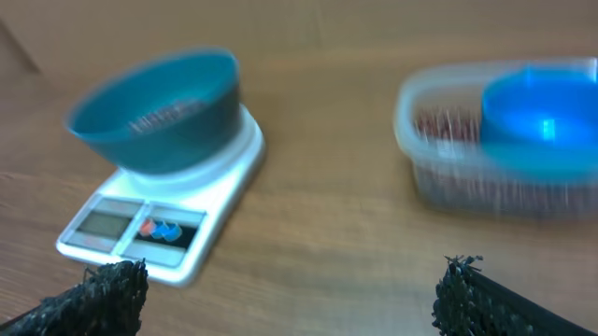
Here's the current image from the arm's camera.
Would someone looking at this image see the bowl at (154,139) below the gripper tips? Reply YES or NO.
NO.
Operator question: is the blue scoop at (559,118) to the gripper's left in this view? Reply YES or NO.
NO.
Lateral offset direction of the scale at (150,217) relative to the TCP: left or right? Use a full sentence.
To grasp the scale at (150,217), the jaws have to slide left.
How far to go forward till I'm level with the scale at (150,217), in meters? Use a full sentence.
Along where the gripper points, the separation between its tips and the scale at (150,217) is 0.163 meters.
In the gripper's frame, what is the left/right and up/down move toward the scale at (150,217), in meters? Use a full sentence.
The alignment correction needed for the scale at (150,217) in the gripper's frame is 0.137 meters to the left and 0.089 meters down.
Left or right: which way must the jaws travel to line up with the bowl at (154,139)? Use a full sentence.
Compared with the jaws, the bowl at (154,139) is off to the left.
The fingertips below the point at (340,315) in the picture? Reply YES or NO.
NO.
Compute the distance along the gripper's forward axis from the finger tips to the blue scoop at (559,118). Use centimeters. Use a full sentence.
Moving straight along its axis, the tool tip reaches the level of the blue scoop at (559,118) after 16.4 centimeters.
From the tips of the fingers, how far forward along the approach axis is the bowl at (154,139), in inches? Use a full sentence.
The approach depth from the fingertips to the bowl at (154,139) is about 6.2 inches.
